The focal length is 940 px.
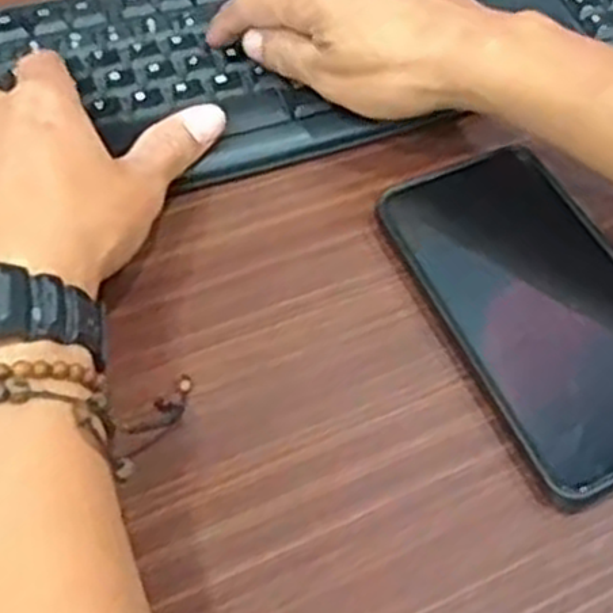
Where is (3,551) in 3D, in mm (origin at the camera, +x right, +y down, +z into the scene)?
(-76, 62, 275)

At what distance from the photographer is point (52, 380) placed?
308 mm

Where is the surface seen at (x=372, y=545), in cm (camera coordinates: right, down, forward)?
(2.4, 7.9, 33.4)

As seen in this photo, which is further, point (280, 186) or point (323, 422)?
point (280, 186)

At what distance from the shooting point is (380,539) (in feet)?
1.098

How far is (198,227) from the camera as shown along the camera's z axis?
42.9 cm

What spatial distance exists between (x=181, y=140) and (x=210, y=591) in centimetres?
18.7

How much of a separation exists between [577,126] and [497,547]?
0.513 ft

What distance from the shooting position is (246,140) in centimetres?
44.1

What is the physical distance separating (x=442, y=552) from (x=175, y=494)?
9.5 cm

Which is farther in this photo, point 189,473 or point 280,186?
point 280,186

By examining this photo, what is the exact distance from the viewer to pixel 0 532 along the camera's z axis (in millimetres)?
279

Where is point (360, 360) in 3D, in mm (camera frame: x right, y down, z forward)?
(22, 20, 383)

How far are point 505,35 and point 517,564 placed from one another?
0.200m

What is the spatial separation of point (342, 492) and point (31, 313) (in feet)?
0.398

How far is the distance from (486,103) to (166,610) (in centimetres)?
21.7

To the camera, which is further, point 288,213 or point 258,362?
point 288,213

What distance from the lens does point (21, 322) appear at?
311 mm

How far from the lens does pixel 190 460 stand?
360 millimetres

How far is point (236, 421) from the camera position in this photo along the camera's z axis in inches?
14.53

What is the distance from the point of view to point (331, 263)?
412mm
